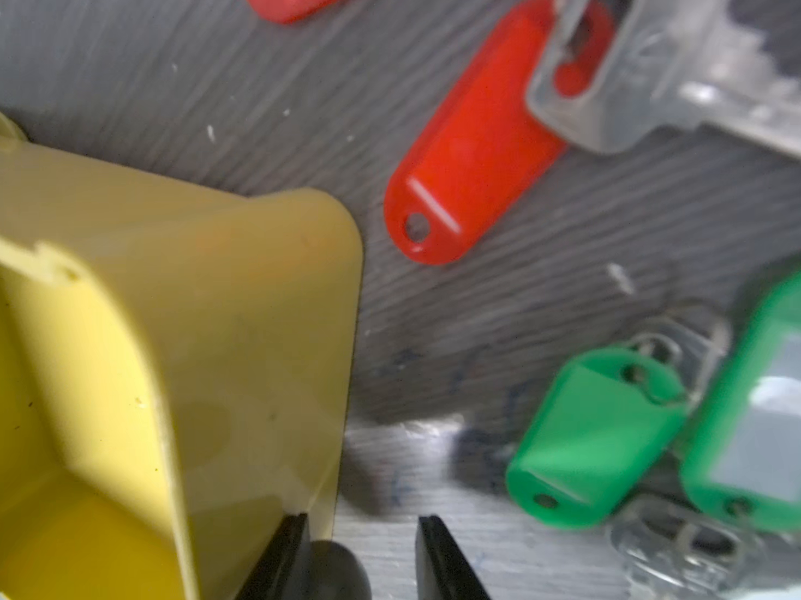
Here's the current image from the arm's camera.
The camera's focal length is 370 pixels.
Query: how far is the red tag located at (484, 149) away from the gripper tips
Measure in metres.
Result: 0.087
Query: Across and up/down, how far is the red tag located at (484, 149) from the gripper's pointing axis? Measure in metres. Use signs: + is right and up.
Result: [0.020, 0.084]
